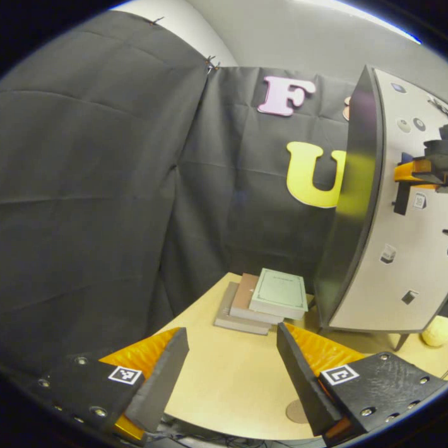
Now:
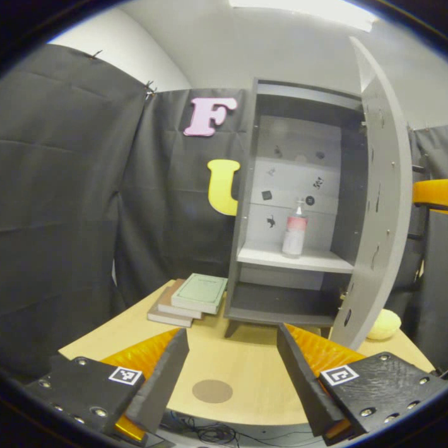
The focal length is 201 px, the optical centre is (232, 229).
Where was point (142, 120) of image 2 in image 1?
[207, 92]
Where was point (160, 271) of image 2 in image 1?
[218, 262]
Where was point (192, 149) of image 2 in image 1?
[267, 127]
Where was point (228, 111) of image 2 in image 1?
[307, 94]
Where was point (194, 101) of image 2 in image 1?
[267, 79]
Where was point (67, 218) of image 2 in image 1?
[111, 190]
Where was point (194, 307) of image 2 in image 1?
[277, 312]
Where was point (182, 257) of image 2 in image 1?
[245, 248]
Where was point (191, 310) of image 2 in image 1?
[272, 316]
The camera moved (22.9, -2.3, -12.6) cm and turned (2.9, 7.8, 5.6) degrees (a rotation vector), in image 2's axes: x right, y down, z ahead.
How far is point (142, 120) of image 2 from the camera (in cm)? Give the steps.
Match in image 1: (207, 92)
Lens distortion: too large to triangulate
Depth ~ 103.8 cm
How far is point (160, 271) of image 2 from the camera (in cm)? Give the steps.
Match in image 1: (218, 262)
Lens distortion: too large to triangulate
Depth ~ 109.4 cm
